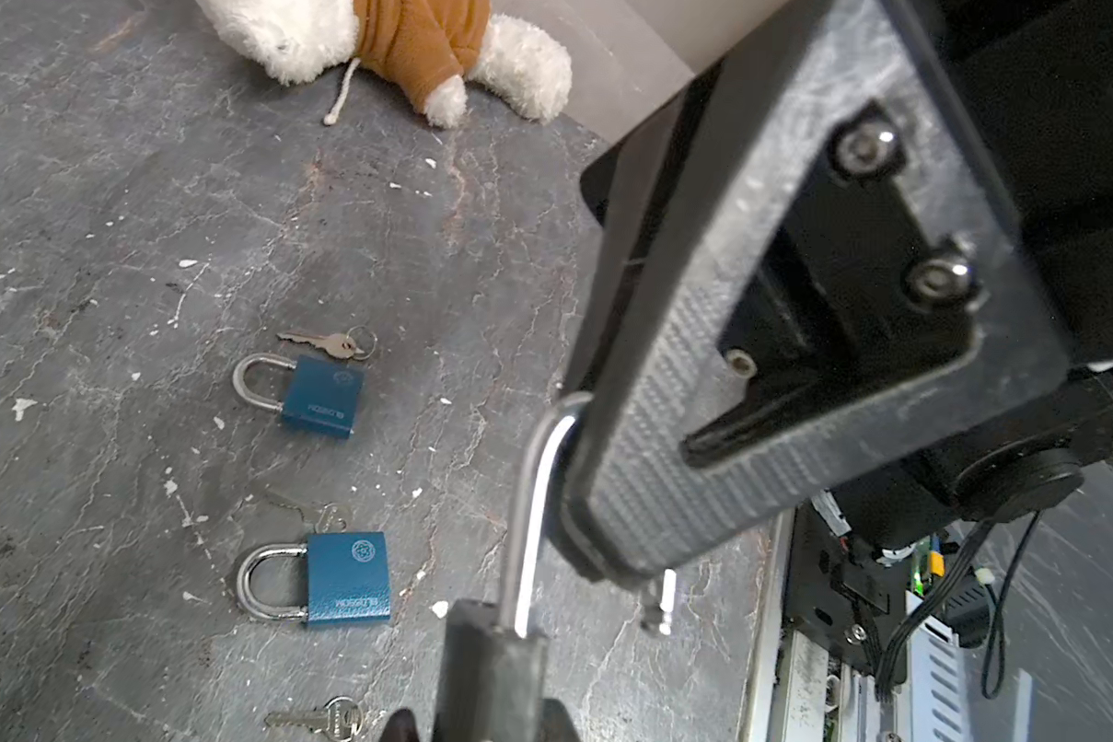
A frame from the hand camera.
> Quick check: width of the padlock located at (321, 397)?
35 mm.
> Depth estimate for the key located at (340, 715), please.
243 mm.
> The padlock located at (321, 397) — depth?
310 mm.
